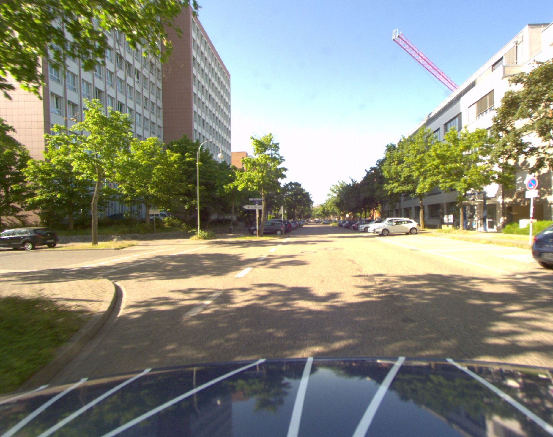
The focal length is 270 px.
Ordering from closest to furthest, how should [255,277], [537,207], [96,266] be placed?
[255,277]
[96,266]
[537,207]

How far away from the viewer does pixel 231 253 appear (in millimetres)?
14544

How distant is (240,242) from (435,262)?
14.4 metres

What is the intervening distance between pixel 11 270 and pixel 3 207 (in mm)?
18716

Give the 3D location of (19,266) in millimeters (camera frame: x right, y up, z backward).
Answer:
(-10671, -2059, -12959)

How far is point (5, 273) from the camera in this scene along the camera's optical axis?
11410 millimetres

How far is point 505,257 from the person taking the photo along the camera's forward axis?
383 inches

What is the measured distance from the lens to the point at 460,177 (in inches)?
800

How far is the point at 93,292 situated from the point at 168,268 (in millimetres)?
3890

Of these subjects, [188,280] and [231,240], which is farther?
[231,240]

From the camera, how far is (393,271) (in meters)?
7.93

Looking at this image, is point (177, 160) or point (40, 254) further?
point (177, 160)

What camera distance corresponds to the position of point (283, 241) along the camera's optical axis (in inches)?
832

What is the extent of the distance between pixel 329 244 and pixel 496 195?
754 inches

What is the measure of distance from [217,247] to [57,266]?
7.70 metres

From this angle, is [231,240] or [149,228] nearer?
[231,240]

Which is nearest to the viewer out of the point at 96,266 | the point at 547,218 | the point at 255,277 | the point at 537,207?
the point at 255,277

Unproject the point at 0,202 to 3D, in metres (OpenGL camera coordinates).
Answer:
(-23.46, 1.33, -26.75)

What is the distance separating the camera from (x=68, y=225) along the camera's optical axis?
29.3 meters

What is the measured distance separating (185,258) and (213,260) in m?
1.69

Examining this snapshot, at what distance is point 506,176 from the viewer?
18.5 metres

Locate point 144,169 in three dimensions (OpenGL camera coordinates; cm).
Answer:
(-886, 334, -2006)

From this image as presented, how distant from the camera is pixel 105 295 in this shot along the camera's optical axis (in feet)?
22.0
